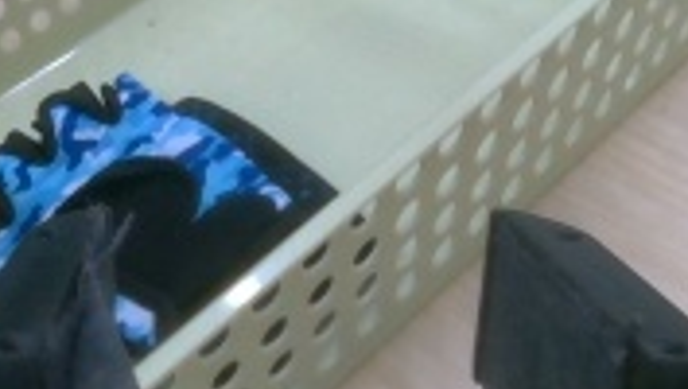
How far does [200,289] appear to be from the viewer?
0.229m

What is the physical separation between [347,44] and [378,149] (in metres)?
0.057

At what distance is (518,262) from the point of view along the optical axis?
0.096m

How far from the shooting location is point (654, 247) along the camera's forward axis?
266 millimetres

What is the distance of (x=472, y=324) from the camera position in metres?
0.253

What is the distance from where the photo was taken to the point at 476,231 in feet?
0.826

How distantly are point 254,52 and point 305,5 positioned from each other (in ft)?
0.108

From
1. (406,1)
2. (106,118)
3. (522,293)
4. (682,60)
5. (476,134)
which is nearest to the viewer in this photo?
(522,293)

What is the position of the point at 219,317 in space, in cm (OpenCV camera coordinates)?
(-2.4, 2.4, 16.2)

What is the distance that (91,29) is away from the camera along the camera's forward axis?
352 mm

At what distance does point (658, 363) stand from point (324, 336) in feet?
0.477

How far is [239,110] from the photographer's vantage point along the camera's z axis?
1.039 feet

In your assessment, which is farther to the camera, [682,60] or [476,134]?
[682,60]

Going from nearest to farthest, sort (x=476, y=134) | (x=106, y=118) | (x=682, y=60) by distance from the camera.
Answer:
(x=476, y=134)
(x=106, y=118)
(x=682, y=60)

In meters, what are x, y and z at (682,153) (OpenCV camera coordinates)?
(0.106, -0.013, 0.288)

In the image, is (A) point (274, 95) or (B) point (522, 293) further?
(A) point (274, 95)

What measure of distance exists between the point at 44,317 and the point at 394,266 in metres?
0.154

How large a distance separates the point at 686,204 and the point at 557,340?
0.673 ft

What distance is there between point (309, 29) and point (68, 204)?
132 mm

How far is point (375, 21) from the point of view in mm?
341

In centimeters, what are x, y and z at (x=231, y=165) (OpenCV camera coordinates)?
(-3.6, -0.9, 26.7)

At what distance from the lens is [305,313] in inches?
7.77
